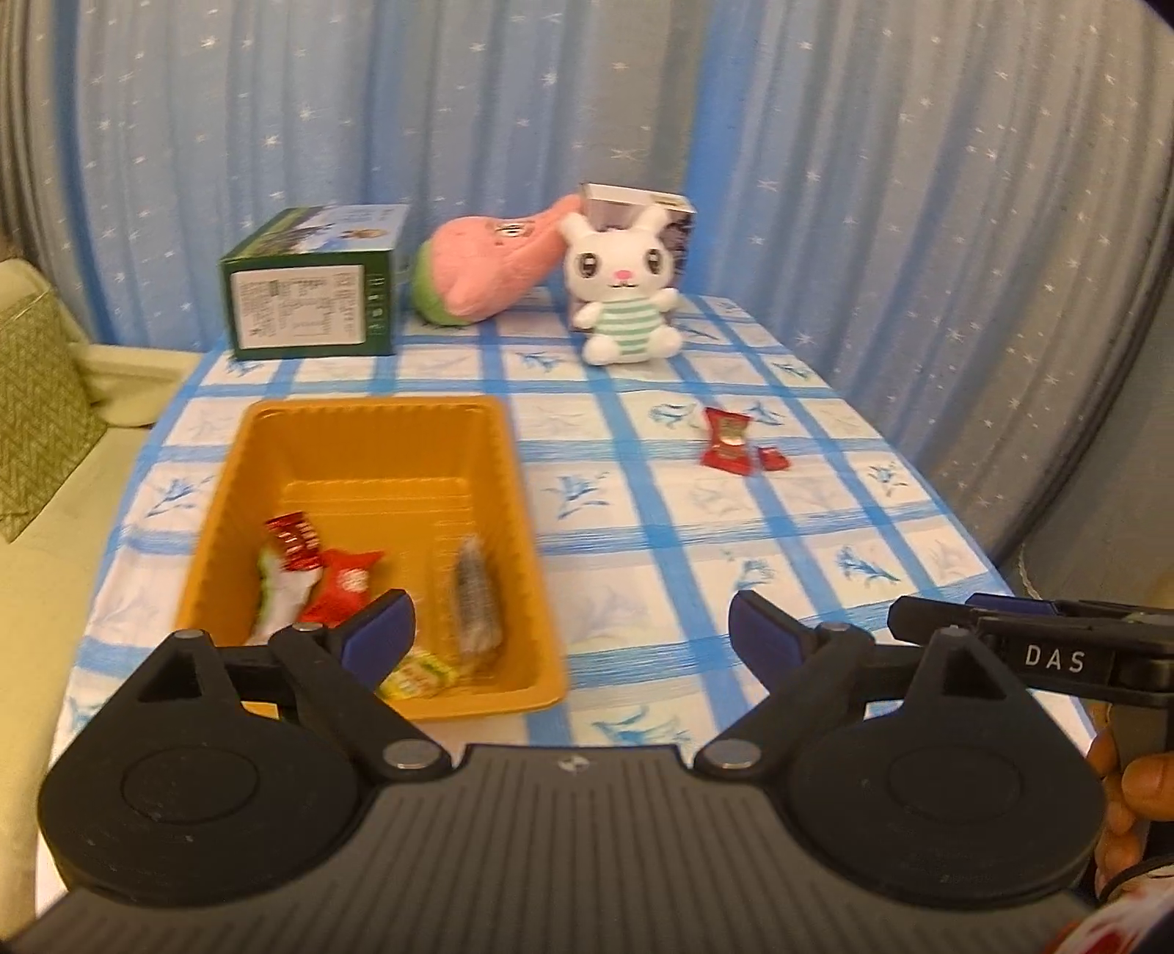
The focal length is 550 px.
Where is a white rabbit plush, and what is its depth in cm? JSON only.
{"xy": [621, 269], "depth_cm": 58.8}
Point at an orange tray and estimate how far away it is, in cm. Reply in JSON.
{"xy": [401, 478], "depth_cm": 44.7}
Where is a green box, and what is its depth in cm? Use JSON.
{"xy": [312, 286], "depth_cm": 53.2}
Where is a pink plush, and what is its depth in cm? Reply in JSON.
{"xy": [483, 263], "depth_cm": 62.5}
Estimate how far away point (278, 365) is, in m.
0.562
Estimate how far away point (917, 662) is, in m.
0.079
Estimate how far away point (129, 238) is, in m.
0.842
